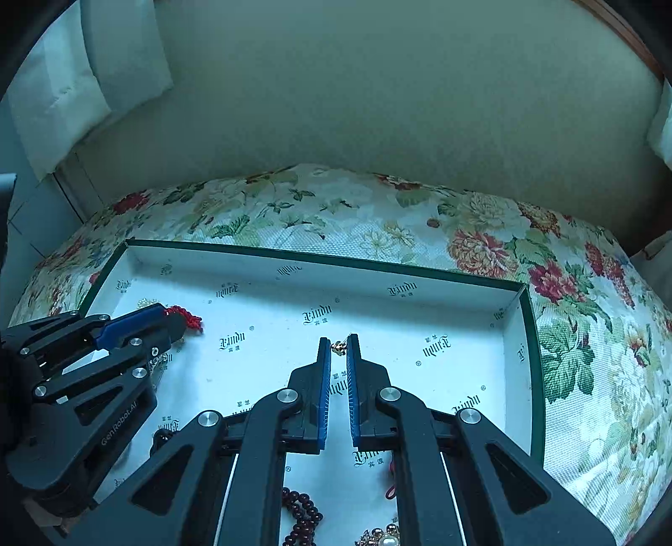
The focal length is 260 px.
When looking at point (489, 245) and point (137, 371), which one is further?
point (489, 245)

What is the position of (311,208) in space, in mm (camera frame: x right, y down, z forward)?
(-25, -68, 235)

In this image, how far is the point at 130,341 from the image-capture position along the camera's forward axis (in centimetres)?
9.6

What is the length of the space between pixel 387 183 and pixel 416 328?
0.18m

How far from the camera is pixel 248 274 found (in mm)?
173

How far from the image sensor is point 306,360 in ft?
0.48

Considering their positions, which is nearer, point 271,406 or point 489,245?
point 271,406

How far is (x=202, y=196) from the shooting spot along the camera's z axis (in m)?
0.30

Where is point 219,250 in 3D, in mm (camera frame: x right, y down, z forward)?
(-82, -21, 163)

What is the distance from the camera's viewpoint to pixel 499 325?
147 mm

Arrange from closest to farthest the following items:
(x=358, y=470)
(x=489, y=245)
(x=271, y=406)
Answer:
1. (x=271, y=406)
2. (x=358, y=470)
3. (x=489, y=245)

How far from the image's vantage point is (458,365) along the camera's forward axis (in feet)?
0.45

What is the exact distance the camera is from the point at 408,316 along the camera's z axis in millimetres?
158

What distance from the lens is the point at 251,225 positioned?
22.6 cm

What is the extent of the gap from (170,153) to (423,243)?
16.34 inches

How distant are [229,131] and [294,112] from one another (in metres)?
0.10

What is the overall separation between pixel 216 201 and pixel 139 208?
182mm

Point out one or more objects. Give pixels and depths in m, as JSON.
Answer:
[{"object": "tiny gold earring", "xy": [338, 347], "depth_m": 0.149}]
